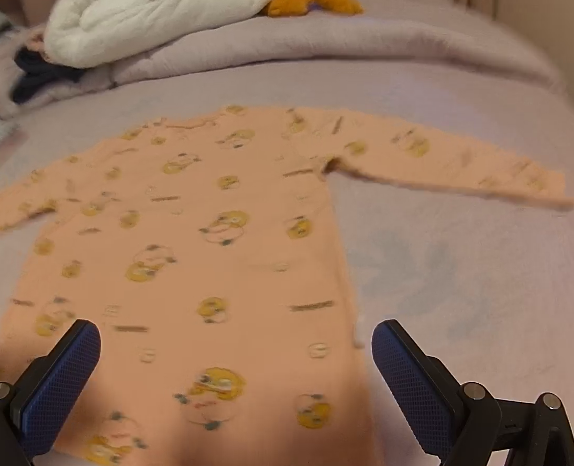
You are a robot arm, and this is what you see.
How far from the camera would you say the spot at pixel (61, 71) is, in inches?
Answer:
22.1 in.
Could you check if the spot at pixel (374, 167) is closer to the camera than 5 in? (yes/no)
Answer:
No.
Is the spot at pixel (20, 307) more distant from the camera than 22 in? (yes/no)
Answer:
No.
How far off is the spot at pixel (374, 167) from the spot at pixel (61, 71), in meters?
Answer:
0.741 m.
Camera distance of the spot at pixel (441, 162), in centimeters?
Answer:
29.9 cm.
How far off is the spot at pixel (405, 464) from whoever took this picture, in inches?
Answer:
5.6 in.
